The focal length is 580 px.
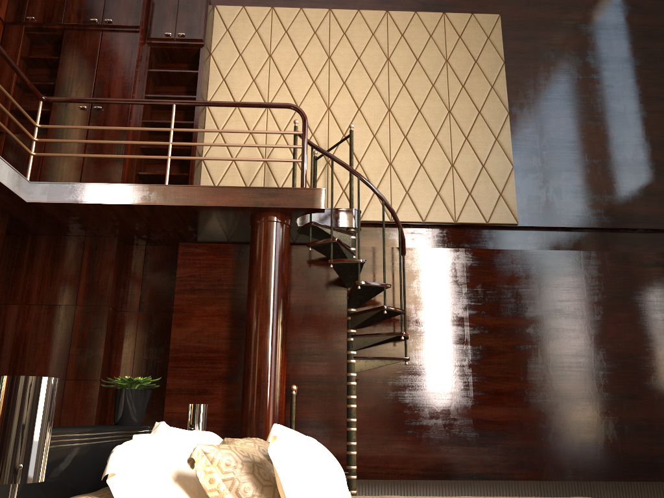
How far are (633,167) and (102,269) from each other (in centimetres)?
509

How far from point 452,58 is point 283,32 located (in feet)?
5.80

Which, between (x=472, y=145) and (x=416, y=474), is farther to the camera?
(x=472, y=145)

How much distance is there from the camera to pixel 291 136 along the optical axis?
18.4 feet

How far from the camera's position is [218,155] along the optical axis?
552 cm

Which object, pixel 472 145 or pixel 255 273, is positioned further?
pixel 472 145

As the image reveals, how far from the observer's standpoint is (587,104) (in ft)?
19.2

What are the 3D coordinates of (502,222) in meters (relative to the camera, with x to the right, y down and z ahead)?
(1.61, -0.25, 5.43)

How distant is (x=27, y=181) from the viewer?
423cm

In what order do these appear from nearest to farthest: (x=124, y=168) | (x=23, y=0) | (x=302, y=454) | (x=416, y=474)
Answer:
(x=302, y=454), (x=416, y=474), (x=124, y=168), (x=23, y=0)

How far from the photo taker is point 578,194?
557 cm

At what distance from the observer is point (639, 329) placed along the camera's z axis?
4.61 m

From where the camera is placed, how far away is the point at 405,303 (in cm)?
458

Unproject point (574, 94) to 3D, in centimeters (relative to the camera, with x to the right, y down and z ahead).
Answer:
(248, -158, 588)

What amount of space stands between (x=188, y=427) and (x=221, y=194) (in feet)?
6.60

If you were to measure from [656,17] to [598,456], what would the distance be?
15.4ft

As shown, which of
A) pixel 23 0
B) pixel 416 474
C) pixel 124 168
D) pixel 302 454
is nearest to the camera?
pixel 302 454

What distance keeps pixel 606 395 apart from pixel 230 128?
4045mm

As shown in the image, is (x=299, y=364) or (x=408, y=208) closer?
(x=299, y=364)

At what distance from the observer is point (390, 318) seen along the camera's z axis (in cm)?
444

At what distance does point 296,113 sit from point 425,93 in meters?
1.32

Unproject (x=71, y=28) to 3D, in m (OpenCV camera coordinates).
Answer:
(-2.42, -2.05, 5.34)

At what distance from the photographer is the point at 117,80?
5225 mm
